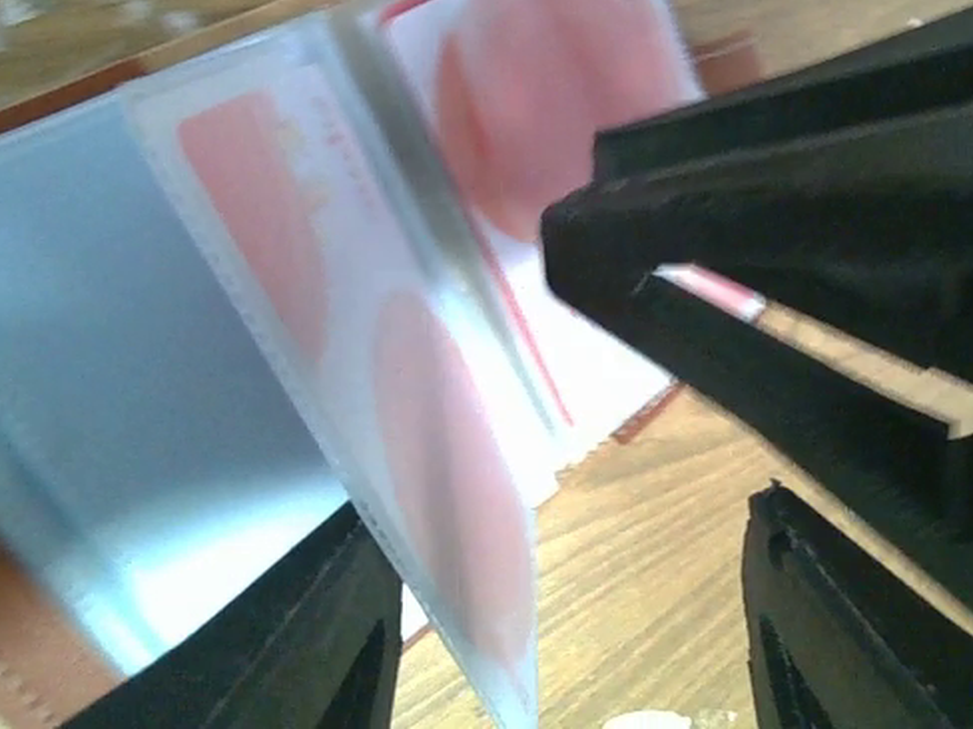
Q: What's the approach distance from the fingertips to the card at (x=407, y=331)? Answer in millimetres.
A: approximately 38mm
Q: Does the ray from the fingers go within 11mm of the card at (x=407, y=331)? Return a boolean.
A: false
